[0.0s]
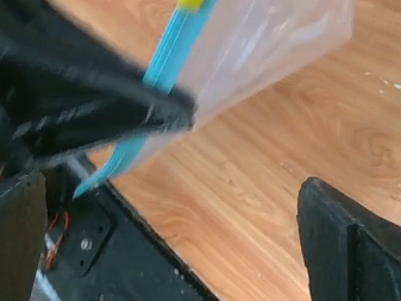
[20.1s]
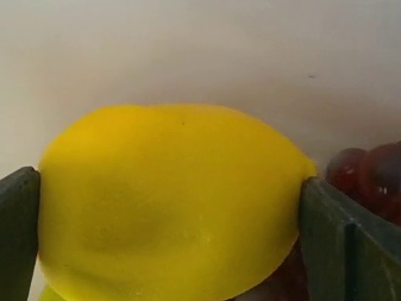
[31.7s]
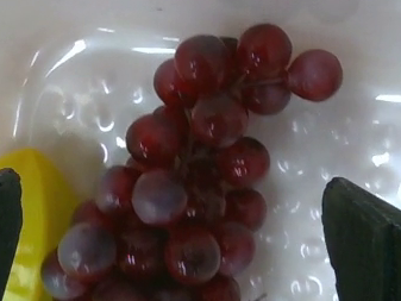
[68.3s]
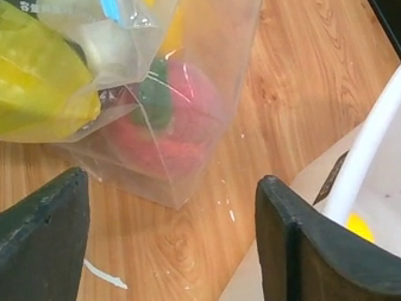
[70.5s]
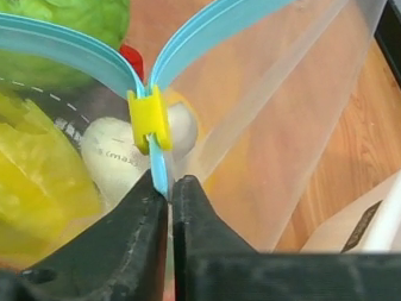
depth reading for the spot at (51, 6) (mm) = 174
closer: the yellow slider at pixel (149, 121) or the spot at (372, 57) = yellow slider at pixel (149, 121)
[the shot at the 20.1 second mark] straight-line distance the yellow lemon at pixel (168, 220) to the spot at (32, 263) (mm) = 39
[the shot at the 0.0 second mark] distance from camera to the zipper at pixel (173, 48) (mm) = 207
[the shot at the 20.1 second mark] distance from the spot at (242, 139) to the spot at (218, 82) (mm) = 69
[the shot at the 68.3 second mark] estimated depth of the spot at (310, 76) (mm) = 481
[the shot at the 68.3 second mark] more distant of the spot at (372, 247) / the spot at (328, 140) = spot at (328, 140)
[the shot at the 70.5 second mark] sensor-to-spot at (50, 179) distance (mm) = 165
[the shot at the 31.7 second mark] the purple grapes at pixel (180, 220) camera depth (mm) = 184
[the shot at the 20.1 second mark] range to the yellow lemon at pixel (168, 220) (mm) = 132
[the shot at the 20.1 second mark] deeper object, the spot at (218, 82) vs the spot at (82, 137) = spot at (218, 82)
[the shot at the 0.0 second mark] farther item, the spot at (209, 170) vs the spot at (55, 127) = spot at (209, 170)
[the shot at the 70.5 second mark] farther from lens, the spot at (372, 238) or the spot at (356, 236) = spot at (356, 236)
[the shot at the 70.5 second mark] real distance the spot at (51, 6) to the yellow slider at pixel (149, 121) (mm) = 81
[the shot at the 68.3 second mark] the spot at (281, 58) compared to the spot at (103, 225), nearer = spot at (103, 225)
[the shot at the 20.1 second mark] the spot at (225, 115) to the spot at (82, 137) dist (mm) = 40
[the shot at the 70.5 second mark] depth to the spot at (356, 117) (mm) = 526
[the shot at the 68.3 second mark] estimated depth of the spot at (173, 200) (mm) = 344
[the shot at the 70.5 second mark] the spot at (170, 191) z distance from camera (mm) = 126
